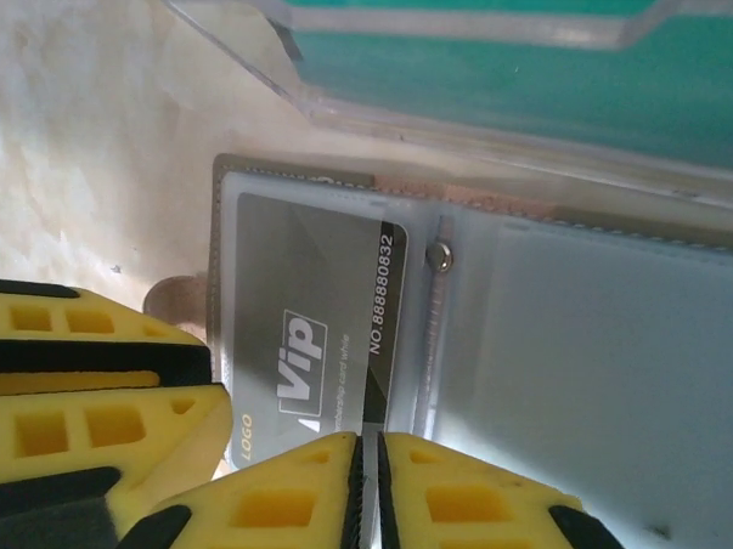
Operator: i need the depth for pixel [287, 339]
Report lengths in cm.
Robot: 12.9 centimeters
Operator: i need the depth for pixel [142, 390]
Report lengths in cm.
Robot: 10.0 centimeters
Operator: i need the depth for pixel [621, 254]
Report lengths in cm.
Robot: 8.1 centimeters
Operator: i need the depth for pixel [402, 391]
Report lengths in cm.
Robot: 11.1 centimeters
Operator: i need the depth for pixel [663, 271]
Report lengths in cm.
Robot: 7.8 centimeters
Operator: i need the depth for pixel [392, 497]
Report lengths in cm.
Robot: 6.7 centimeters
